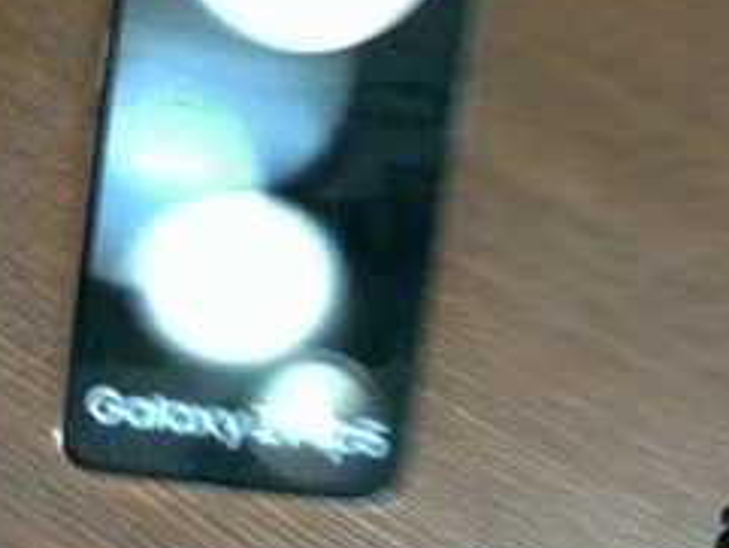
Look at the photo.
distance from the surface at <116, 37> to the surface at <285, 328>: 2.8in
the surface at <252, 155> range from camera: 8.1in
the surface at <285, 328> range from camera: 8.4in
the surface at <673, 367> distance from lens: 8.9in
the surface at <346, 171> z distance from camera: 8.2in
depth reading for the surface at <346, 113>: 8.1in
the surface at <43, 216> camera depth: 8.1in
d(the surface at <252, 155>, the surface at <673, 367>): 4.1in
